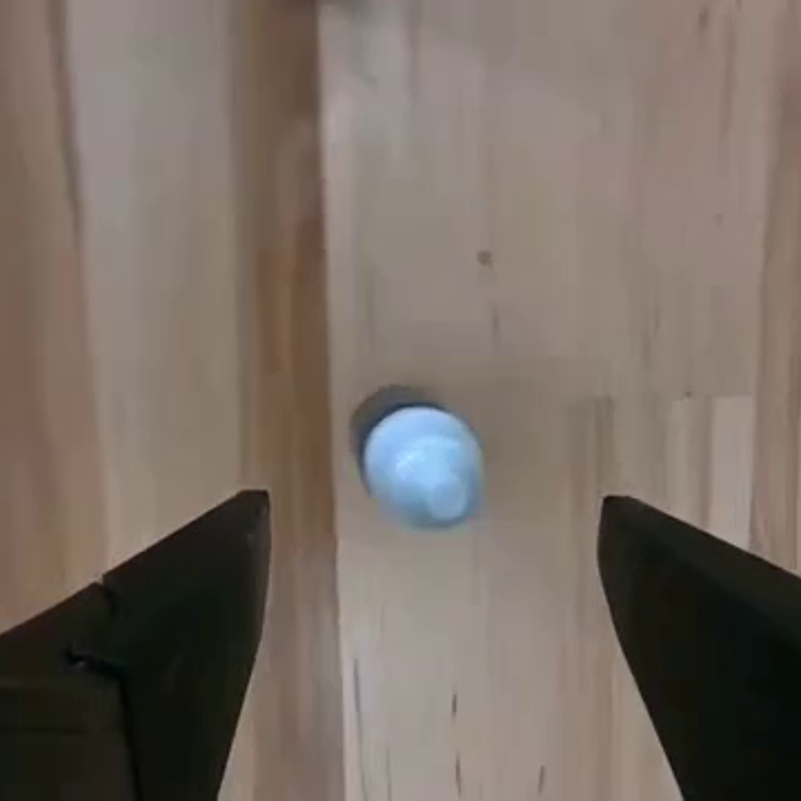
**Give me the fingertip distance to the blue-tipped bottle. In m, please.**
0.015

